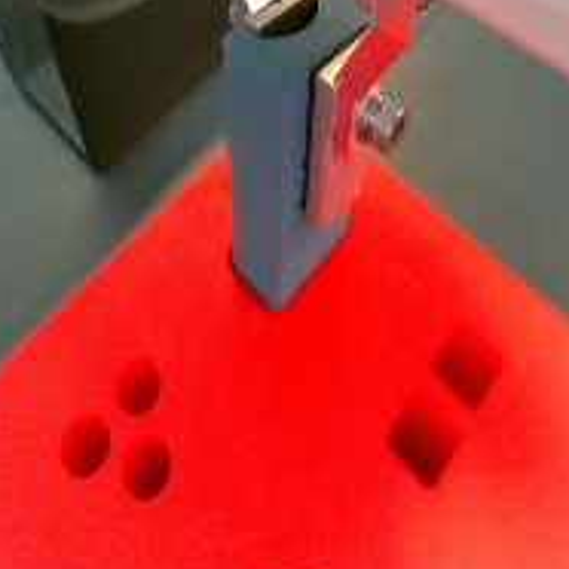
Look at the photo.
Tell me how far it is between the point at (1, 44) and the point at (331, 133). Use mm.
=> 244 millimetres
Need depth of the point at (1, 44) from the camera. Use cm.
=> 26.9 centimetres
